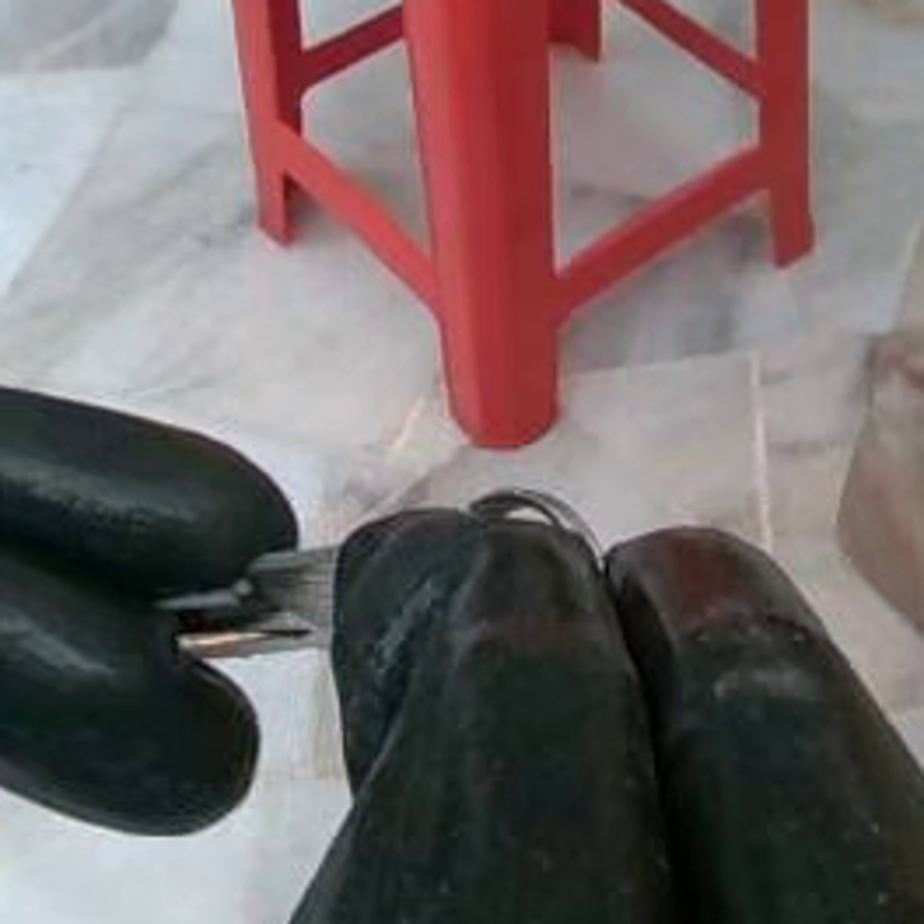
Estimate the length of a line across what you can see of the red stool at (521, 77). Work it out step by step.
True size ≈ 40.1 cm
Edges: (243, 84), (807, 71)
Size in pixels = √((807 − 243)² + (84 − 71)²) = 564 px
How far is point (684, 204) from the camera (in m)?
0.962
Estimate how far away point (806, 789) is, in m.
0.064
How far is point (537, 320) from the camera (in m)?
0.933
